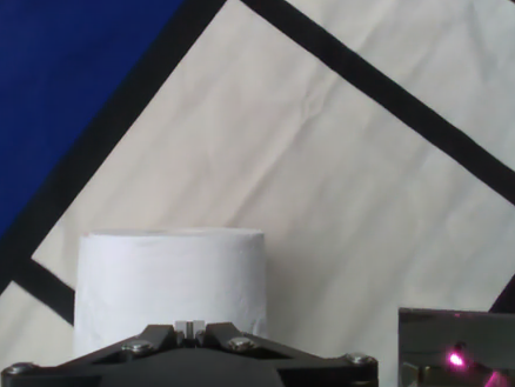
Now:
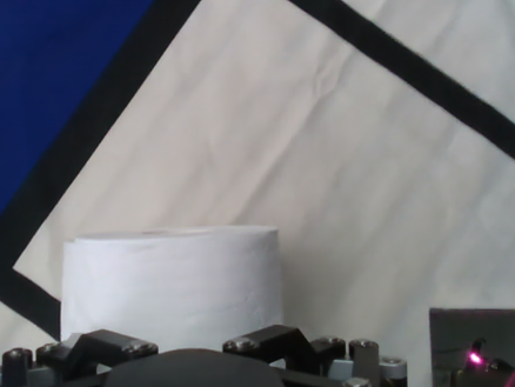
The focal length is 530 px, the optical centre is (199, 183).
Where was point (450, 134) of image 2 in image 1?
[423, 155]
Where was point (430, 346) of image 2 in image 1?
[397, 342]
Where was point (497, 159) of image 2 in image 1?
[464, 179]
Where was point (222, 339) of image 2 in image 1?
[211, 323]
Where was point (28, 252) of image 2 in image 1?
[45, 244]
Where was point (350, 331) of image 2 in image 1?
[326, 325]
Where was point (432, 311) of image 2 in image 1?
[401, 310]
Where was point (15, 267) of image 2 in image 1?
[33, 257]
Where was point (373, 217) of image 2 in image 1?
[351, 225]
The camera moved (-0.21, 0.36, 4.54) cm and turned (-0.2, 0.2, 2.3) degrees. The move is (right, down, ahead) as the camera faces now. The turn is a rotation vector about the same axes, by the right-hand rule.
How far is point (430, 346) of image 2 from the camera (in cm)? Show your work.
Match in image 1: (397, 342)
Lens distortion: small
With the camera's turn undone = (397, 342) rotated by (0.2, -0.2, -2.3) degrees = (401, 332)
Disparity in x = 401 − 430 = -29 px
Pixels from centre = 401 − 199 = 202 px
Depth = (focal length × move right − pixels from centre × move ahead) / disparity = (530 × (-0.21) − 202 × 4.54) / (-29) = (-111.3 − 917.08) / (-29) = -1028.38 / (-29) = 35.5 cm
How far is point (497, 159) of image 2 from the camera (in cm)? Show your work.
Match in image 1: (464, 179)
Lens distortion: small
With the camera's turn undone = (464, 179) rotated by (0.2, -0.2, -2.3) degrees = (461, 167)
Disparity in x = 461 − 497 = -36 px
Pixels from centre = 461 − 199 = 262 px
Depth = (focal length × move right − pixels from centre × move ahead) / disparity = (530 × (-0.21) − 262 × 4.54) / (-36) = (-111.3 − 1189.48) / (-36) = -1300.78 / (-36) = 36.1 cm
